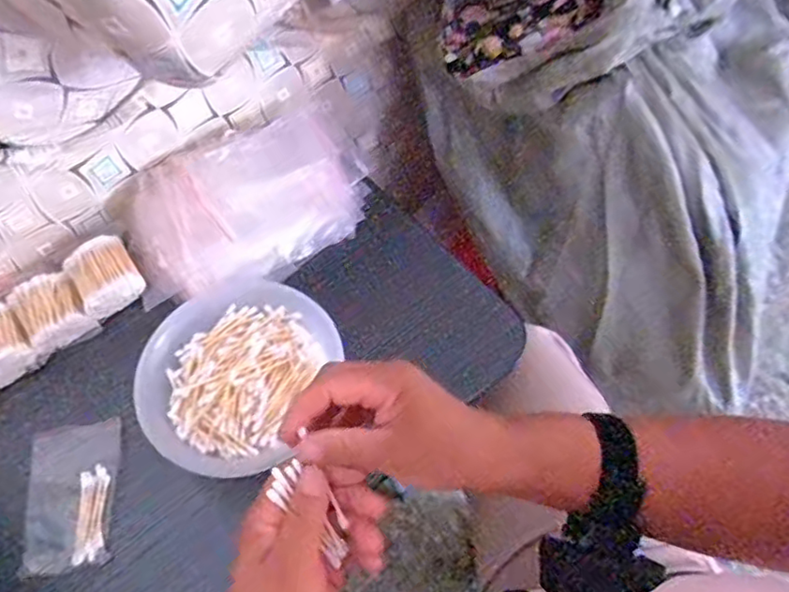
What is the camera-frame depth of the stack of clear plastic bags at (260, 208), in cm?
64.1
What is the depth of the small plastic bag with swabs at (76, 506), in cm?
52.4
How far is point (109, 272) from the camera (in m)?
0.601
